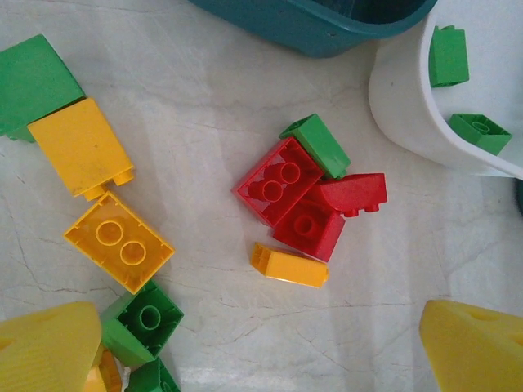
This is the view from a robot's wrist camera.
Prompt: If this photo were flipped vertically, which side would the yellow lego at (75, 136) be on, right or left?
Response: Left.

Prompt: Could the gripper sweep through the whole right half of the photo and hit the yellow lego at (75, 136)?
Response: No.

